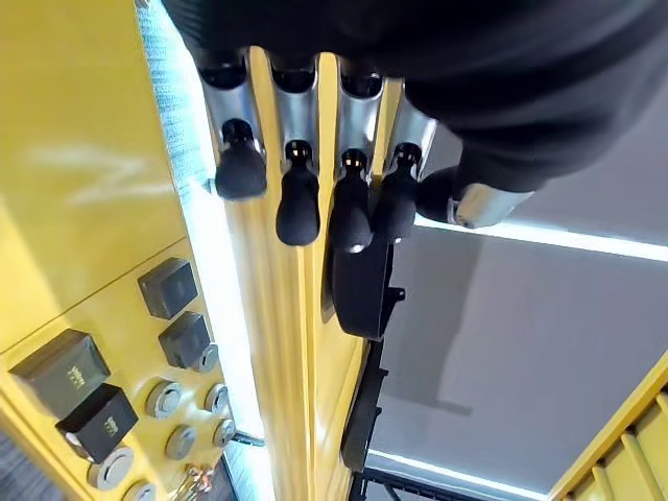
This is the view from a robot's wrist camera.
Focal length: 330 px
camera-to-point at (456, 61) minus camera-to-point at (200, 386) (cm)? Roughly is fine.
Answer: -78
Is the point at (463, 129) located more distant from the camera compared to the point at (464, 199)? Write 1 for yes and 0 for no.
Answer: 0
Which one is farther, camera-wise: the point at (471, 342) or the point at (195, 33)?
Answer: point at (471, 342)
